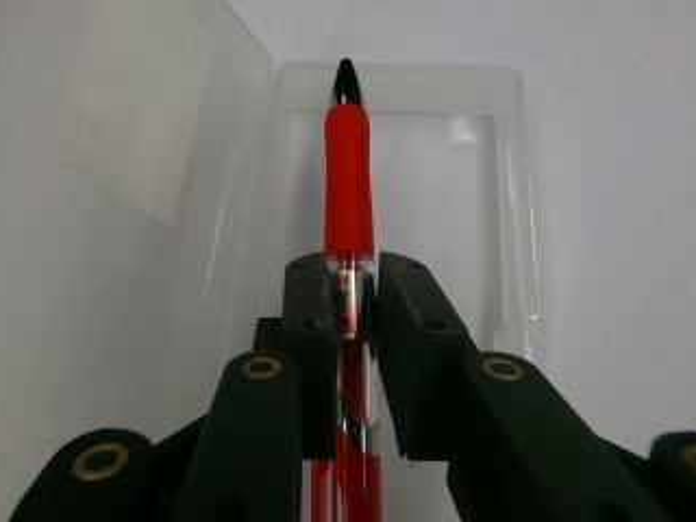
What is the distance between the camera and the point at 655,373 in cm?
12.7

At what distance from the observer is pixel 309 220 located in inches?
5.65

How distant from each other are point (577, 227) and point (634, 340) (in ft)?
0.111

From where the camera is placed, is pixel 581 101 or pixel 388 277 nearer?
pixel 388 277

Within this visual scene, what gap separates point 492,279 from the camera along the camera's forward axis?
0.446ft

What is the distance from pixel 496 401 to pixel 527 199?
0.095 meters

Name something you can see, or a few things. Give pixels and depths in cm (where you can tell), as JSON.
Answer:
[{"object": "open clear case", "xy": [416, 196]}, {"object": "red pen", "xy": [349, 205], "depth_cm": 9.5}]

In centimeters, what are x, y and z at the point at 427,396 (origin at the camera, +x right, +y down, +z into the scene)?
(1.2, 2.1, 7.4)

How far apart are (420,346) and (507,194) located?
0.089m

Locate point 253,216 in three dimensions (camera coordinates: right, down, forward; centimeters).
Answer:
(-2.9, -1.4, 14.2)

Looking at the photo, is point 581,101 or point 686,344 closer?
point 686,344

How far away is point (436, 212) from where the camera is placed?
14.4 centimetres

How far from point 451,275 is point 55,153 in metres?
0.102

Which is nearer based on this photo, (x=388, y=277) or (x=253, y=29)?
(x=388, y=277)

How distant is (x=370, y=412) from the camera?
0.280 feet

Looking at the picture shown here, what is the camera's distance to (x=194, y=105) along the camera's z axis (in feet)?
0.372

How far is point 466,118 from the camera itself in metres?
0.155

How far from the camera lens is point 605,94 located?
0.157m
